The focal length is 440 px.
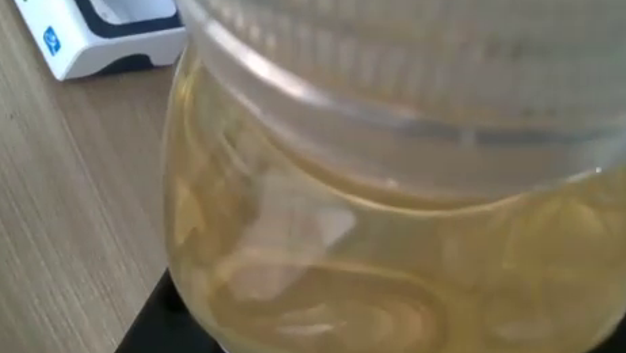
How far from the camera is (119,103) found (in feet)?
1.345

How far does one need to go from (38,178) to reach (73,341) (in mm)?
125

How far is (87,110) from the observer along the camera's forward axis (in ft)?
1.268

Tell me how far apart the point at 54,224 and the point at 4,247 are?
3.6cm

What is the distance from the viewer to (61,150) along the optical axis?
0.360 m

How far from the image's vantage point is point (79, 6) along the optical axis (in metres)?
0.348

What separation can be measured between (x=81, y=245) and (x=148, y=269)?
2.20 inches

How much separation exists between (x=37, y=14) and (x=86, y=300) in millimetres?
228

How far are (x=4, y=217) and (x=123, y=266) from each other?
9.0 cm

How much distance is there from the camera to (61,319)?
32.1 cm

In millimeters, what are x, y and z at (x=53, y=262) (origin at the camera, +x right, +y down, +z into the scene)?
(-192, 64, 329)

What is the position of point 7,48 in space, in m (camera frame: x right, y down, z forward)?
(-0.240, -0.101, 0.358)

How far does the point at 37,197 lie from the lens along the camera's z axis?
0.337 meters

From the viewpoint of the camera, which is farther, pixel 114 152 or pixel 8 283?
pixel 114 152

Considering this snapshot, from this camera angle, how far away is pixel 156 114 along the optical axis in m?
0.432

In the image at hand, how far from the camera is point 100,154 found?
381 millimetres

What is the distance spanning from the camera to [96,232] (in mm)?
358

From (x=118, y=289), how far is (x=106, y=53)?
19.1 centimetres

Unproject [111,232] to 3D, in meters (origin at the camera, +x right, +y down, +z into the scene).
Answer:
(-0.165, 0.046, 0.365)
